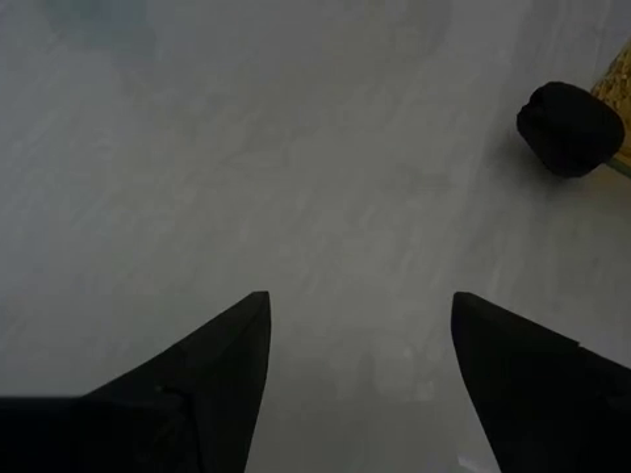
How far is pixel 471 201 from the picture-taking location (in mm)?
205

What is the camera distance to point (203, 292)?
184 millimetres

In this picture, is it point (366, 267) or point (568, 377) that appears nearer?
point (568, 377)

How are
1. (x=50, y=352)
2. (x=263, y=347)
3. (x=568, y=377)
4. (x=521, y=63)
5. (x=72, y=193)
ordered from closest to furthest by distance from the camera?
(x=568, y=377) → (x=263, y=347) → (x=50, y=352) → (x=72, y=193) → (x=521, y=63)

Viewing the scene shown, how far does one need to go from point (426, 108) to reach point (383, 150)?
3.6 centimetres

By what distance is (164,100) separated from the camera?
0.712 feet

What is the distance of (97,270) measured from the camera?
18.5 cm

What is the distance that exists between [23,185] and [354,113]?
161mm

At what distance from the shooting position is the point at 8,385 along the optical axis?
0.548 ft

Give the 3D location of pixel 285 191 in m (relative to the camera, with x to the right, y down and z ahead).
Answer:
(-0.014, -0.021, 0.202)

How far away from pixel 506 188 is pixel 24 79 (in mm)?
249

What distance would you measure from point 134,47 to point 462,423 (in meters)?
0.242

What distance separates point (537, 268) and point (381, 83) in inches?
4.83

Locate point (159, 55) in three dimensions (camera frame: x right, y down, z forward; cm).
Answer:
(-8.2, -9.6, 22.7)

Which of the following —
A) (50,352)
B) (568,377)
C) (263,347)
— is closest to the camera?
(568,377)

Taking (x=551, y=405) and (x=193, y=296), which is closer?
(x=551, y=405)

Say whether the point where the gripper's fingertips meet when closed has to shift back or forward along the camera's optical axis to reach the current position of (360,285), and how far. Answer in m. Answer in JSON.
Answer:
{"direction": "forward", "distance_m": 0.079}

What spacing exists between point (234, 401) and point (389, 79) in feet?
0.649

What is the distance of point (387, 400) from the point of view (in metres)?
0.172

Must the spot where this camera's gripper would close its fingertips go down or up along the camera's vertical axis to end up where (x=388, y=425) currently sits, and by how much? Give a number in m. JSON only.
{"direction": "down", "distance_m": 0.055}

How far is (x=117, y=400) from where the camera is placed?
5.6cm

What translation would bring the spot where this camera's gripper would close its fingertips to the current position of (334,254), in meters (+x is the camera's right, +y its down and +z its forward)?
(-0.004, -0.012, 0.083)

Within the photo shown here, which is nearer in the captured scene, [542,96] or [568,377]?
[568,377]

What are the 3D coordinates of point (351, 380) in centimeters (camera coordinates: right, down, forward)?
(1.5, 5.9, 17.4)

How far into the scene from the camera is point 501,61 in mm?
237

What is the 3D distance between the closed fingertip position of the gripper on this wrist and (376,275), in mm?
82

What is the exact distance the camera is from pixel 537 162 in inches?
8.46
